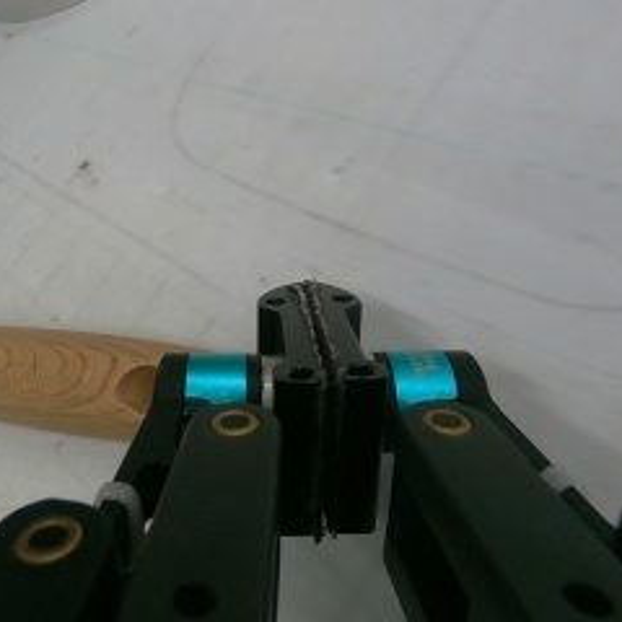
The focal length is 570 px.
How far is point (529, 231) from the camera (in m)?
0.102
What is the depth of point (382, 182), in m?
0.121
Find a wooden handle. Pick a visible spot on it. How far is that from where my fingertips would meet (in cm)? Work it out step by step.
Where the fingertips would meet: at (290, 343), depth ≈ 11.2 cm
Wooden handle: at (60, 382), depth ≈ 11.3 cm
Ahead = object depth - fingertip depth = 11.3 - 11.2 = 0.1 cm
Right of the fingertips ≈ -4.6 cm
Down from the fingertips ≈ 0.8 cm
Total distance = sqrt(ahead^2 + right^2 + down^2) = sqrt(0.1^2 + (-4.6)^2 + 0.8^2) = 4.7 cm
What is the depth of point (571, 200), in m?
0.100
